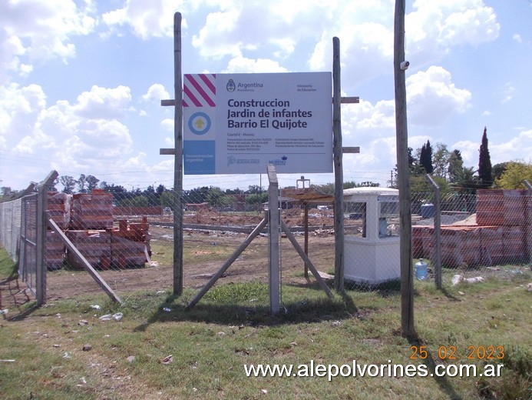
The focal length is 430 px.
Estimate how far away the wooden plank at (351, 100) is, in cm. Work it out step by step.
Endpoints: (340, 100), (359, 100)
True span ≈ 37.0 cm
Span in the image = 359 − 340 = 19 px
Depth = focal length × true span / span in the image = 430 × 37.0 / 19 = 837.4 cm
